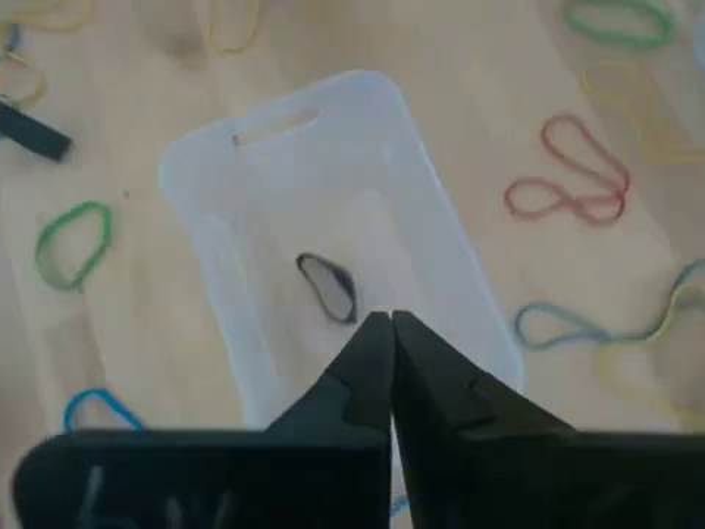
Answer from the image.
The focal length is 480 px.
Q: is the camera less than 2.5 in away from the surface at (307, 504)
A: yes
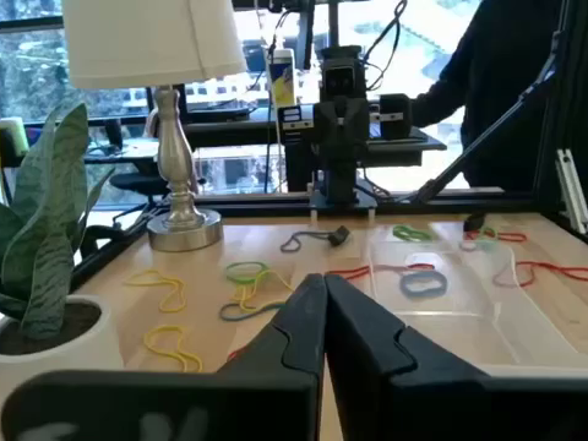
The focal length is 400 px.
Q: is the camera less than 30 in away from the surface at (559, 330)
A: yes
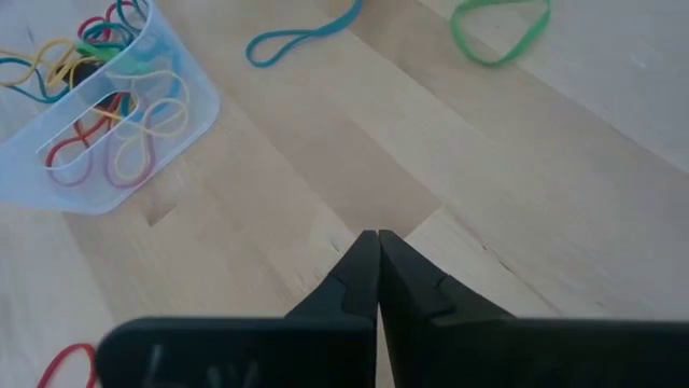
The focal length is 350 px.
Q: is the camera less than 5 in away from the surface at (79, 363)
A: no
